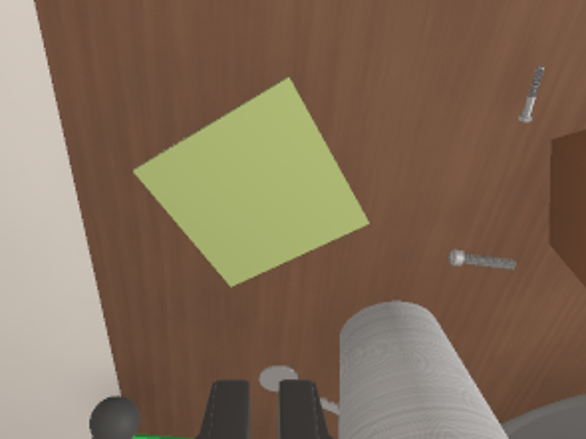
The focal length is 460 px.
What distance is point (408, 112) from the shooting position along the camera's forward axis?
19.5cm

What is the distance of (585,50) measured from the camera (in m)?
0.185

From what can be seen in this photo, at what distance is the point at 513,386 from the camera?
0.974 feet

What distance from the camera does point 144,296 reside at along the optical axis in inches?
9.56

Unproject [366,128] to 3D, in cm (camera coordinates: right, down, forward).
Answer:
(3.0, -3.8, 19.7)

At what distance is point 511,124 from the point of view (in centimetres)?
20.0

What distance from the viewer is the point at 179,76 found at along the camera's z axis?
182 mm

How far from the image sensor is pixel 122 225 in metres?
0.217

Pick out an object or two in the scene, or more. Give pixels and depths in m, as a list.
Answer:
- coin (275,374): 0.279 m
- tile (255,185): 0.207 m
- cup (432,428): 0.177 m
- bolt (481,261): 0.231 m
- ball (114,422): 0.265 m

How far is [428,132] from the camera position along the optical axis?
0.655ft
